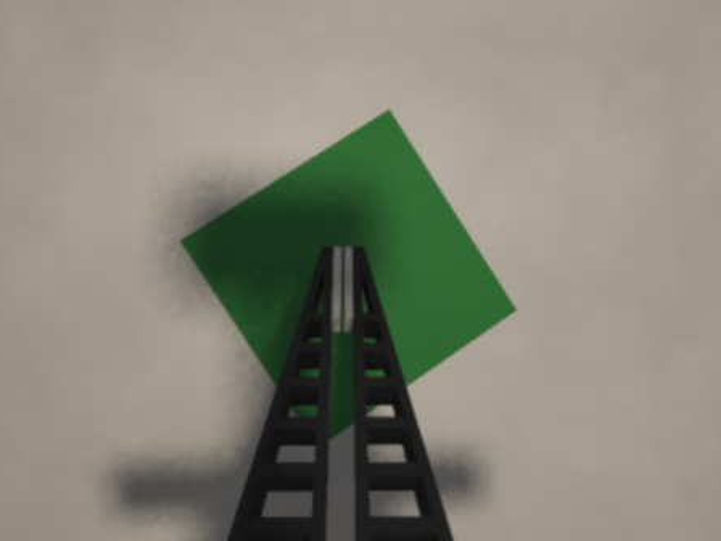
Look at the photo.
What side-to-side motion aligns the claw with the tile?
right: 0.002 meters
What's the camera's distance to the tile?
approx. 0.143 meters
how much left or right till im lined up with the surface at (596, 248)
right: 0.095 meters
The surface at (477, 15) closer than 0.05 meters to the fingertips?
no
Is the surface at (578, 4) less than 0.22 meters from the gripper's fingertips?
yes
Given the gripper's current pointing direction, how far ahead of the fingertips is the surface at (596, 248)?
approx. 0.020 meters
